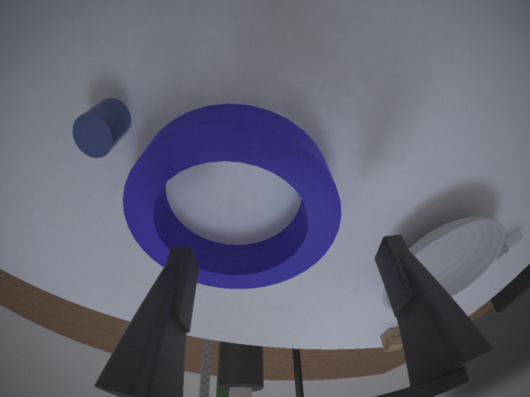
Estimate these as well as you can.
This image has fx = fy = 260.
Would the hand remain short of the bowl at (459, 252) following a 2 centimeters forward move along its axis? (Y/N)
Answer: Y
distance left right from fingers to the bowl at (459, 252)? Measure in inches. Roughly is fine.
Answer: Laterally, the bowl at (459, 252) lies away from the gripper tips by 6 inches right.
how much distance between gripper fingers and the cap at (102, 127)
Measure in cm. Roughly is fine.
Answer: The separation between the fingertips and the cap at (102, 127) measures 10 centimeters.
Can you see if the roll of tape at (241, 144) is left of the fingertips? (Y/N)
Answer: Y
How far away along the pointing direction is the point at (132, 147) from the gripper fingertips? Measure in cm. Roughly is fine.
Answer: Ignoring sideways offset, the point at (132, 147) is ahead of the fingertips along the approach axis by 4 centimeters.
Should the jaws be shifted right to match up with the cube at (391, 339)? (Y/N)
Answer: Y
